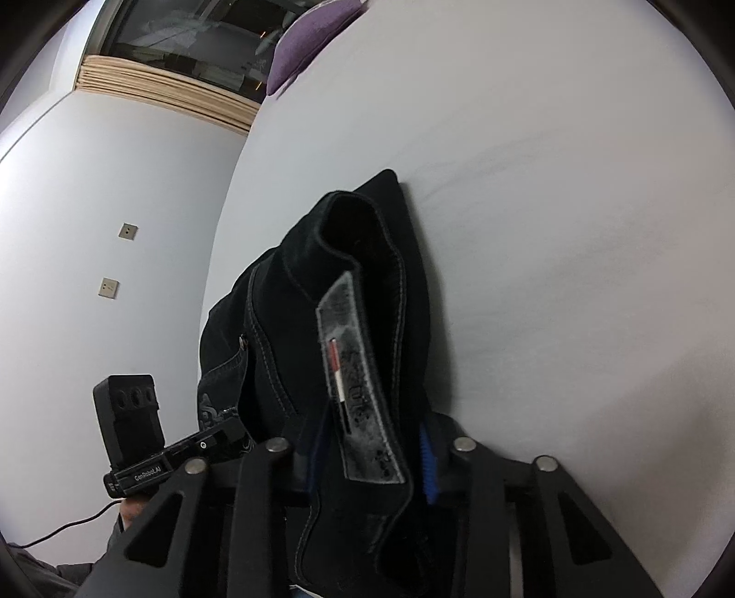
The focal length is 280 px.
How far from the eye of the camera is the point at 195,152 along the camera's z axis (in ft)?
4.378

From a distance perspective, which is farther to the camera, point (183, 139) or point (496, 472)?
point (183, 139)

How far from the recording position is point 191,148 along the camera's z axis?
131.4 centimetres

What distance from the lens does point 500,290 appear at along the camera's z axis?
94mm

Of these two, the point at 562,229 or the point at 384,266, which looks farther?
the point at 384,266

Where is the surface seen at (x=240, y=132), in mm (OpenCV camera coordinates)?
(-999, -1430, 1641)

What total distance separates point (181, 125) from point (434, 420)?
227.9 centimetres

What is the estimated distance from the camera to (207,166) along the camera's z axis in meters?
1.379

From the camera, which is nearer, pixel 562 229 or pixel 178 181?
pixel 562 229

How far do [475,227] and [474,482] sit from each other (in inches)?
3.62

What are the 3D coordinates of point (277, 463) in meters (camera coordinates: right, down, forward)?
(-0.028, 0.042, 0.073)

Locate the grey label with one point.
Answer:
[359,382]

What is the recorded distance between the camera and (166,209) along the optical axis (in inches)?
44.19

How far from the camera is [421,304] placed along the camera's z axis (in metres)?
0.115

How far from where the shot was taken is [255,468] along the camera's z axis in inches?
2.67

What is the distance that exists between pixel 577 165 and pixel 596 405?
0.084 meters

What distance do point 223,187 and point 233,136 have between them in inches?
22.80

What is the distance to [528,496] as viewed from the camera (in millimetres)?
62
